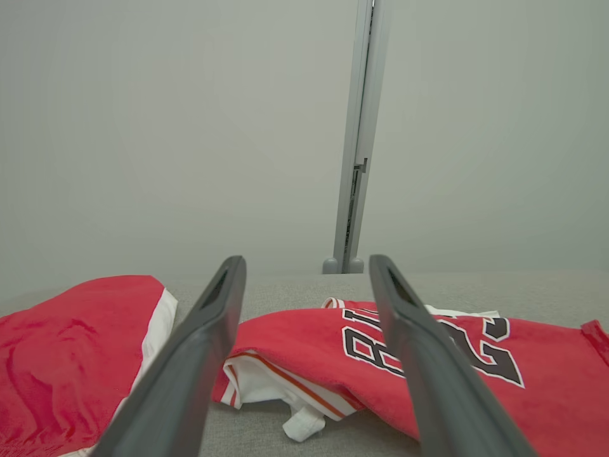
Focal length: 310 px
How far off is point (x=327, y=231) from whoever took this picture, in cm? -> Approx. 77.5 centimetres.
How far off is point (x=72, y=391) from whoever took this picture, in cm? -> Approx. 22.1 centimetres.
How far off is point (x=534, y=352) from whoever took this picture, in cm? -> Approx. 25.8 centimetres.
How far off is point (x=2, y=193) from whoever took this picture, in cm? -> Approx. 63.4 centimetres.
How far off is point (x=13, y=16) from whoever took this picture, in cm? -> Approx. 54.2 centimetres.
